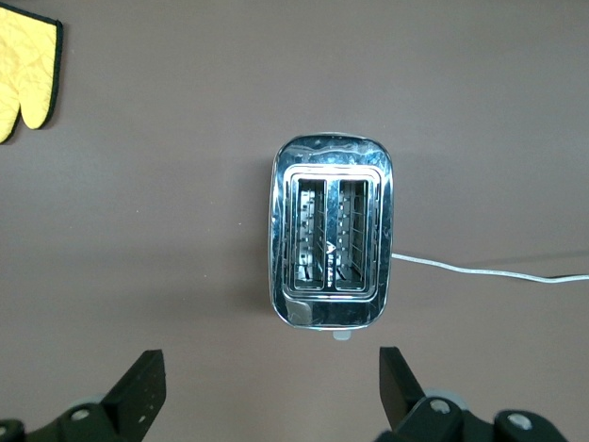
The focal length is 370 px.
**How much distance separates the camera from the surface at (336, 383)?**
653 mm.

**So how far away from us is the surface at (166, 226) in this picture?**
633 mm.

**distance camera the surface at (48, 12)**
616 mm.

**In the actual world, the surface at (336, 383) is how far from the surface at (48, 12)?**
813 mm.

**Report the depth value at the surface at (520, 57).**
620 mm.

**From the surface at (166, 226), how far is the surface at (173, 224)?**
14 mm.

